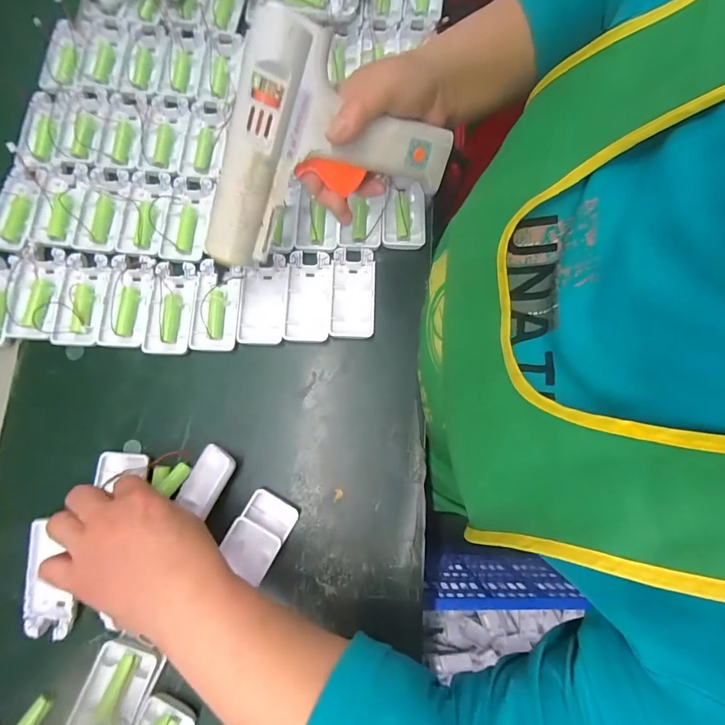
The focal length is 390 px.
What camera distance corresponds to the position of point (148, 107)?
0.442 metres

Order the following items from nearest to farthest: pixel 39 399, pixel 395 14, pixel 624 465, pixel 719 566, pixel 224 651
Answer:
pixel 719 566 < pixel 624 465 < pixel 224 651 < pixel 39 399 < pixel 395 14

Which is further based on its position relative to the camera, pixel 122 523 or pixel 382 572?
pixel 382 572

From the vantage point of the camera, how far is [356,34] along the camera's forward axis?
0.462 metres

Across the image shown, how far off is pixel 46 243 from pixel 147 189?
0.115m

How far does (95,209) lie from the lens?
41.8cm

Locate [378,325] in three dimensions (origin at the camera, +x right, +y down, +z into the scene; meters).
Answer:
(0.016, -0.038, 0.403)

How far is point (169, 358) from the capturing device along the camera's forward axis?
0.388 metres

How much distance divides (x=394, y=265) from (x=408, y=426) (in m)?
0.170

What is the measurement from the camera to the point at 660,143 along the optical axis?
19.1 cm

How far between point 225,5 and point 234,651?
2.164 feet

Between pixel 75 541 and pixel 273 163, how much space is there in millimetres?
297

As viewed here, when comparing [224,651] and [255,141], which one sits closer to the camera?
[224,651]

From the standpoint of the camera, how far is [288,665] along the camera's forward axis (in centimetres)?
23.3

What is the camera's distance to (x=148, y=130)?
0.433 meters

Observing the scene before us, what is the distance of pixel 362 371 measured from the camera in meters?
0.394

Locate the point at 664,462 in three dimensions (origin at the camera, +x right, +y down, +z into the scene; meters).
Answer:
(0.130, 0.043, 0.168)

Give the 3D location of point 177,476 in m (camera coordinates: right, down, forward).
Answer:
(-0.168, 0.104, 0.355)

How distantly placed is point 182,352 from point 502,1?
402mm

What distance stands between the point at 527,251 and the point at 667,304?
92 mm

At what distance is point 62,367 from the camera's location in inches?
15.21

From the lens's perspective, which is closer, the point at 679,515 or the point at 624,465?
the point at 679,515

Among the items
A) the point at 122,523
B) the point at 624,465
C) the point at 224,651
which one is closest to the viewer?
the point at 624,465
